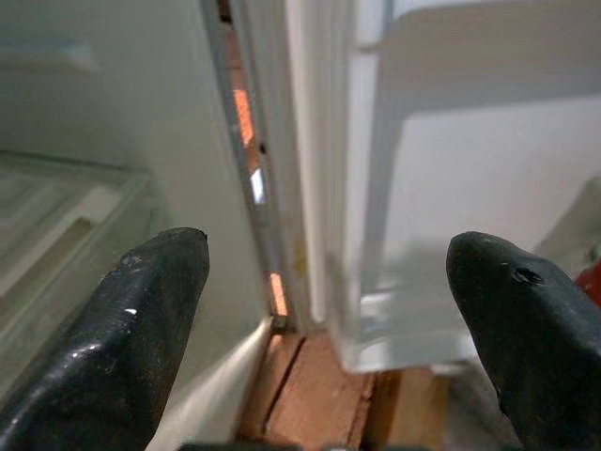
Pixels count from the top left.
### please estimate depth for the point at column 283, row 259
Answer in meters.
The point at column 283, row 259 sits about 0.374 meters away.

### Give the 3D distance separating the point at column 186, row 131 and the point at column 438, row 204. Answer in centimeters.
approx 22.6 centimeters

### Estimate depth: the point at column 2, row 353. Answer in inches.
About 9.4 inches.

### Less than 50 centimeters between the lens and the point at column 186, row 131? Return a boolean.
true

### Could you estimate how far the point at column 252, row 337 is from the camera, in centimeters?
Depth: 48.5 centimeters.

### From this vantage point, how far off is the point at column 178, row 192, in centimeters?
About 34.2 centimeters.

